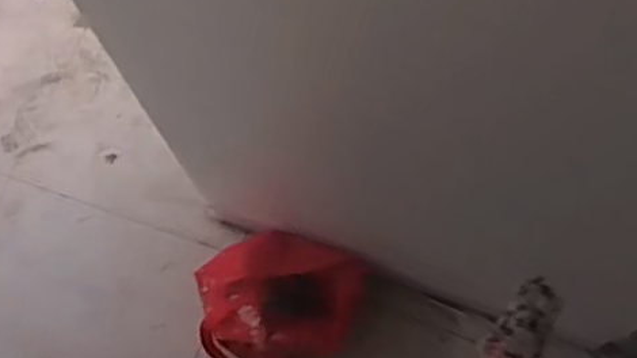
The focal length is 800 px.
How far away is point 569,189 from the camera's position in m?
1.05

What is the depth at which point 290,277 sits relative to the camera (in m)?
1.42

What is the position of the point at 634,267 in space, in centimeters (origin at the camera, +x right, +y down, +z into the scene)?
(40.0, 11.2, 101.4)

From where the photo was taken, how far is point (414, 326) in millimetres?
1446

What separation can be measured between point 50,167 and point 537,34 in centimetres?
106.5

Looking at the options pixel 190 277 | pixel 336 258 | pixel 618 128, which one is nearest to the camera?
pixel 618 128

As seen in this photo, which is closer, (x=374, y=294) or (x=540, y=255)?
(x=540, y=255)

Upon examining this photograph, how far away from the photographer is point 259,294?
4.703 feet

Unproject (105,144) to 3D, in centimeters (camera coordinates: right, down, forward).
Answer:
(-44.5, -7.2, 168.1)

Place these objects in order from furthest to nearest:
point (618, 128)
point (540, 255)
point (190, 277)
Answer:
point (190, 277) → point (540, 255) → point (618, 128)

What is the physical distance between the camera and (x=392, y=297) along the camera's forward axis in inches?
56.07

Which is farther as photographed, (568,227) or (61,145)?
(61,145)

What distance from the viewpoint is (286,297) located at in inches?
56.21

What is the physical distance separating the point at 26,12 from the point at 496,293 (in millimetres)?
1226

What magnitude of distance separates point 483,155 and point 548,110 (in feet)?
0.43

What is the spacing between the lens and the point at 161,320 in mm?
1556

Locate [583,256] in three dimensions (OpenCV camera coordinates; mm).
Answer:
(352, 104, 1068)

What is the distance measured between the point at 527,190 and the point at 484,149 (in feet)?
0.28

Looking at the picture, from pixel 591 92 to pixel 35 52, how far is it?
4.088ft

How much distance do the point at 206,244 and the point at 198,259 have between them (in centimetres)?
3.4

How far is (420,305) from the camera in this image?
4.728ft

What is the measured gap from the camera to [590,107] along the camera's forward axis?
3.324 ft

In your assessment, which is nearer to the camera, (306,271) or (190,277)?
(306,271)
